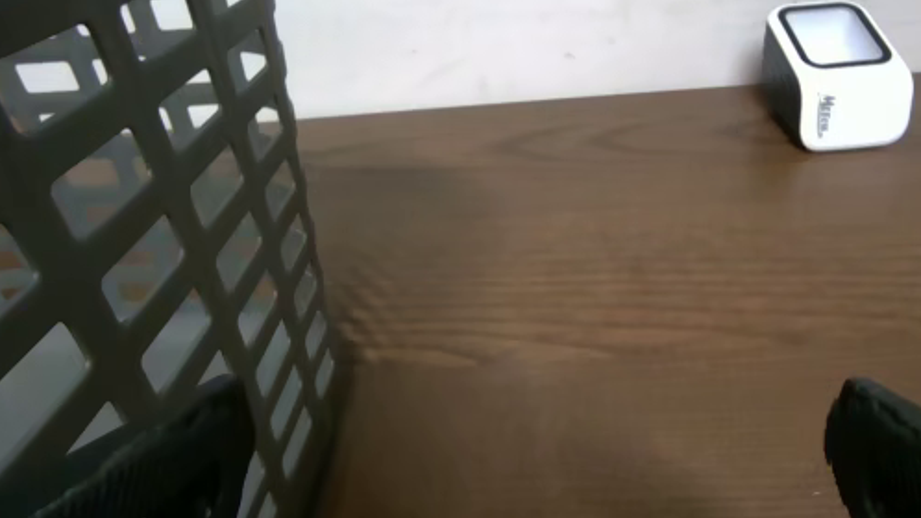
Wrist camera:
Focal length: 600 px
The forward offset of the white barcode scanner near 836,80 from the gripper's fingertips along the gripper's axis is 37 centimetres.
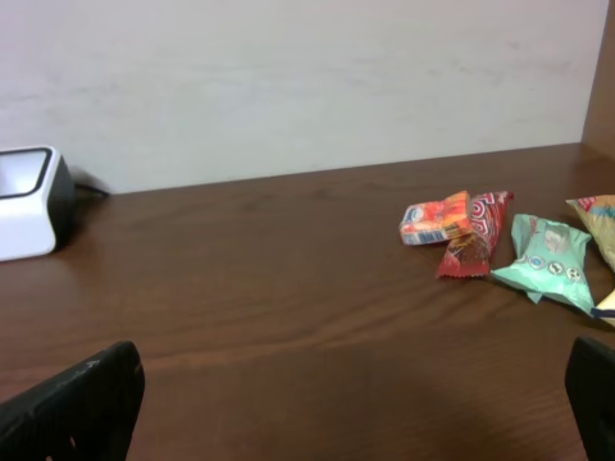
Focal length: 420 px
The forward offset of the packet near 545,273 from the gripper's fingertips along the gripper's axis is 24 centimetres.
